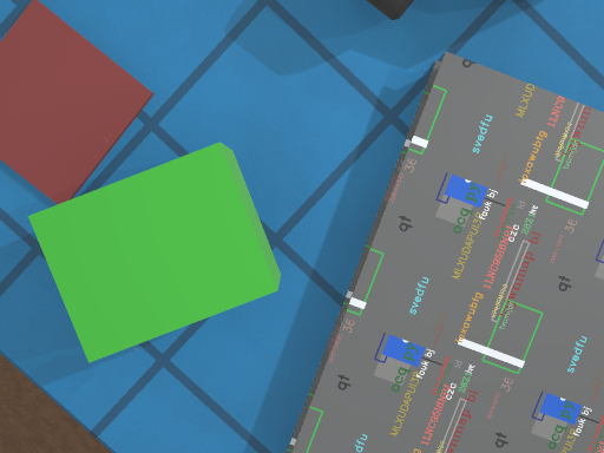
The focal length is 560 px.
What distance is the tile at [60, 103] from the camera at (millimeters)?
172
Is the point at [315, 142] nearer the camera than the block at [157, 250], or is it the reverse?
block at [157, 250]
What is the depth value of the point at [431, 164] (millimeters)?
164
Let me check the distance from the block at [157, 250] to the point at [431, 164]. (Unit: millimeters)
81
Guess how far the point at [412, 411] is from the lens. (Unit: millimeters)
168
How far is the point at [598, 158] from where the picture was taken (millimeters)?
164
